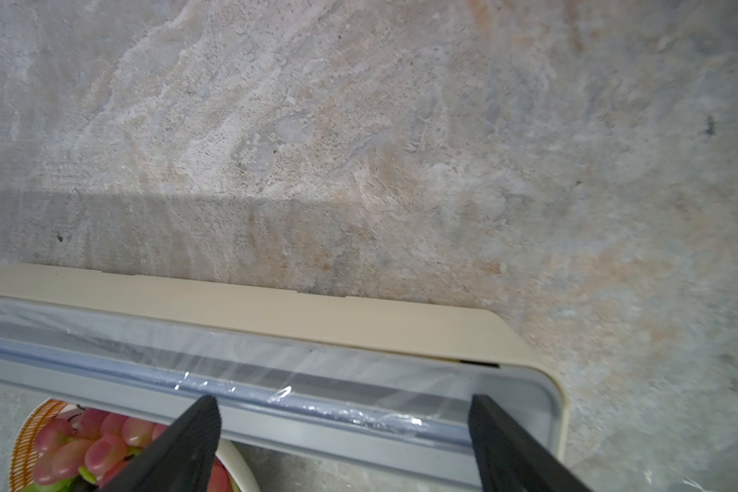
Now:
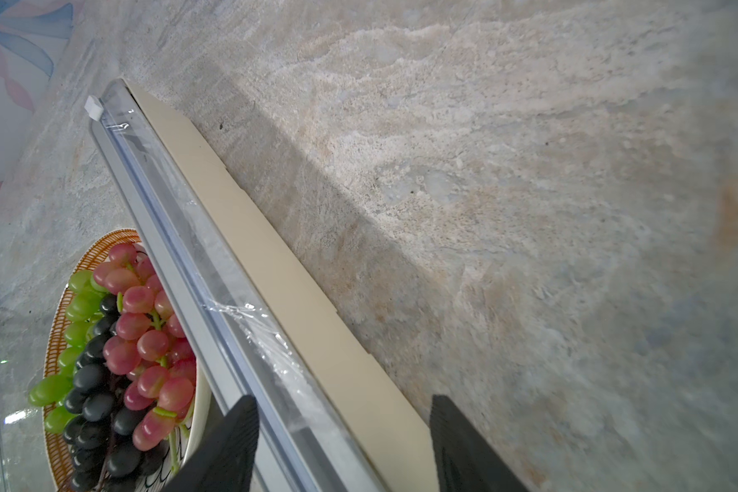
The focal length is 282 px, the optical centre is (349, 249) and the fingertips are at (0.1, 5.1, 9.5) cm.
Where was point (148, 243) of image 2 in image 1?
[71, 394]
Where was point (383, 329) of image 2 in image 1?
[334, 272]
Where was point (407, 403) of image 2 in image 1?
[391, 301]
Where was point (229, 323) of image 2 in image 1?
[210, 374]
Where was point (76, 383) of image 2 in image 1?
out of view
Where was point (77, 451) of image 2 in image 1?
out of view
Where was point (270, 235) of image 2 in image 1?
[190, 285]
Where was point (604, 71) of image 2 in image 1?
out of view
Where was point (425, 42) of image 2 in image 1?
[192, 23]
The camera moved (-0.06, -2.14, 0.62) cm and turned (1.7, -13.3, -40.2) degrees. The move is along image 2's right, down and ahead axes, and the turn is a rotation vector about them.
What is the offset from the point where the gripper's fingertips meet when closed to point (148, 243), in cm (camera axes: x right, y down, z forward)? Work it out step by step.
Same point in image 1: (71, 394)
Lens distortion: small, but non-square pixels can throw off triangulation
Estimated depth ≈ 15.9 cm
Right of the camera = (x − centre x) × depth / focal length = (148 − 349) × 15.9 / 282 = -11.3 cm
Down from the camera = (y − centre y) × depth / focal length = (243 − 249) × 15.9 / 282 = -0.3 cm
Offset = (right, down, depth) − fingertips = (-11.3, -0.3, 15.9) − (0.1, 5.1, 9.5) = (-11.4, -5.4, 6.4) cm
Between the fingers? no
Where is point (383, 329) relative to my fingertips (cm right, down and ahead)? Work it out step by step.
Same point in image 1: (334, 272)
Lens distortion: small, but non-square pixels can throw off triangulation
Estimated depth ≈ 16.4 cm
Right of the camera ≈ 2.0 cm
Down from the camera ≈ 4.3 cm
Offset = (right, down, depth) − fingertips = (2.0, 4.3, 16.4) − (0.1, 5.1, 9.5) = (1.9, -0.8, 6.9) cm
Between the fingers? no
